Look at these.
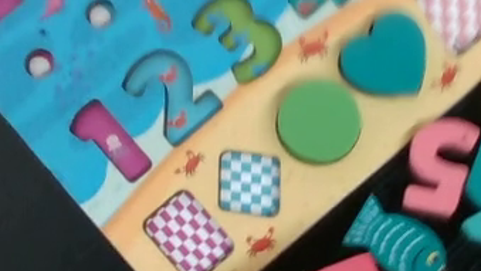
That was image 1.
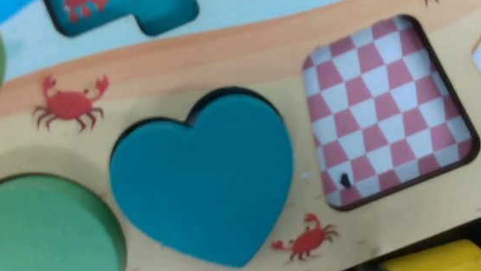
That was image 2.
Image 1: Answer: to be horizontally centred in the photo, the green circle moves left.
